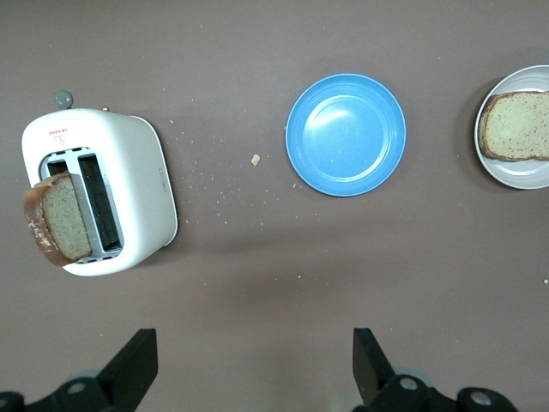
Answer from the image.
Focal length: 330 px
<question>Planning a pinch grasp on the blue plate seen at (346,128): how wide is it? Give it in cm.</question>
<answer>19.8 cm</answer>
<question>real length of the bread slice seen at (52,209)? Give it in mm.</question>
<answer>102 mm</answer>
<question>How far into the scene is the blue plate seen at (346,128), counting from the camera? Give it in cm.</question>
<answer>56.2 cm</answer>
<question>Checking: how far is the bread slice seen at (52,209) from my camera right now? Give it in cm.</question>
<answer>38.2 cm</answer>
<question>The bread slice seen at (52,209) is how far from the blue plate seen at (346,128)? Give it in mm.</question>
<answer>440 mm</answer>
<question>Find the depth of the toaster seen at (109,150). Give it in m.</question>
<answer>0.422 m</answer>
